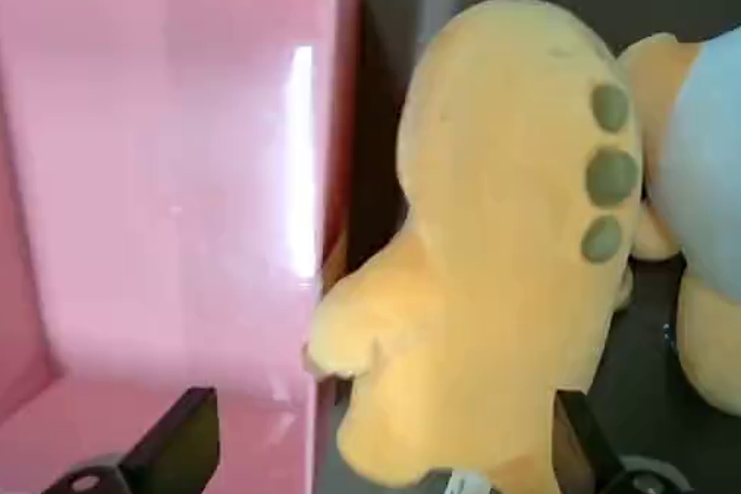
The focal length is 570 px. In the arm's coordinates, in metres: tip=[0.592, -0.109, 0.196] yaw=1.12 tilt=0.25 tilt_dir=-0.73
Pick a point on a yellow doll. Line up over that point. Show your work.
Yellow doll: at (477, 317)
Going straight down, the gripper lands at: (418, 253)
Gap right in the picture ≈ 0.026 m
Gap up in the picture ≈ -0.023 m
Picture right, in the arm's axes = (cos(yaw), sin(yaw)) = (cos(1.12), sin(1.12)) = (0.436, 0.900)
Picture up, in the arm's axes = (-sin(yaw), cos(yaw)) = (-0.900, 0.436)
Move = gap right × picture right + gap up × picture up = 0.026 × (0.436, 0.900) + (-0.023) × (-0.900, 0.436) = (0.032, 0.013) m
New position = tip + move = (0.592, -0.109) + (0.032, 0.013) = (0.624, -0.096) m
Length of the move = √(0.032² + 0.013²) = 0.035 m
Already lined up (within 0.02 m)? 0.035 ≥ 0.02, so no
